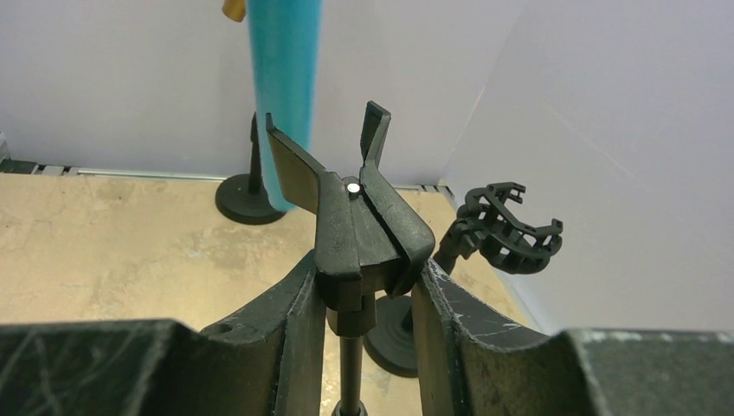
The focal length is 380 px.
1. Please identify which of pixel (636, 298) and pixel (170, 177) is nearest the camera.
Pixel (636, 298)
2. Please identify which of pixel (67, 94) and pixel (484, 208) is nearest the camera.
Pixel (484, 208)
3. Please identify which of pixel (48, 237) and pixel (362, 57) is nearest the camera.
Pixel (48, 237)
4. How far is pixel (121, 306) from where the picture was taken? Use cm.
40.0 cm
